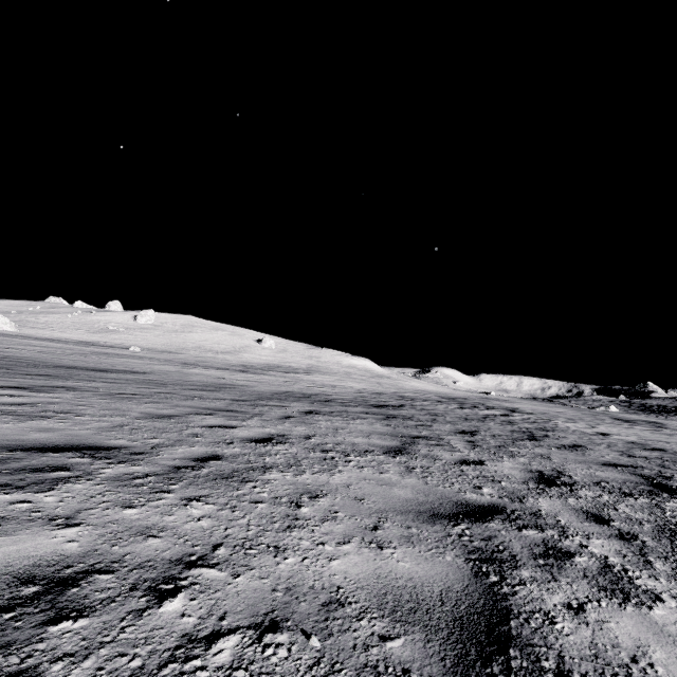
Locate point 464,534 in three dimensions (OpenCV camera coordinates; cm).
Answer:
(99, 153, 264)

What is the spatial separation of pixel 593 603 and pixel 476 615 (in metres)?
0.81

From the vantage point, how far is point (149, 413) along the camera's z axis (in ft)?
20.2

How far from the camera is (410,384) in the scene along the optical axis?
62219mm

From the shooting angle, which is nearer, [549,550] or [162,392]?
[549,550]

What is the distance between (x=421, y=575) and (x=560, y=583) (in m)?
0.90

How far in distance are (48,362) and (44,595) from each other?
722 inches

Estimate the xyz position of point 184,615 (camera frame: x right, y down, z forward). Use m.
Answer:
(-0.66, 1.18, 1.45)

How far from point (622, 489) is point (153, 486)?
604 centimetres

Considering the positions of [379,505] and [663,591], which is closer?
[663,591]

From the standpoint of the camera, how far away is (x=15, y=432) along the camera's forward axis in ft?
12.7

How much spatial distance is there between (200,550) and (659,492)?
633 cm

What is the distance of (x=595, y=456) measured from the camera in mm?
7617

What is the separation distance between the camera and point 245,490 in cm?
297

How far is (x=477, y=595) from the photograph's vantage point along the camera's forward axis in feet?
6.14

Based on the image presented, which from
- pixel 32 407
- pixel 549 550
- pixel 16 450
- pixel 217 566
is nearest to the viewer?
pixel 217 566

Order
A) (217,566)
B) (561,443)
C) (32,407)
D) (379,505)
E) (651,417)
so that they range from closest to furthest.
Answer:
(217,566) < (379,505) < (32,407) < (561,443) < (651,417)

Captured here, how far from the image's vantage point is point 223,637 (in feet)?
4.46

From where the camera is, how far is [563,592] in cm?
200

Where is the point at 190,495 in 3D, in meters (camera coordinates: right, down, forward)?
(-1.18, 1.25, 2.70)

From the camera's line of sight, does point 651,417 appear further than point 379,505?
Yes

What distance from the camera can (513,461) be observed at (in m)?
5.86

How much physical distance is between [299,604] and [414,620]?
0.55 metres
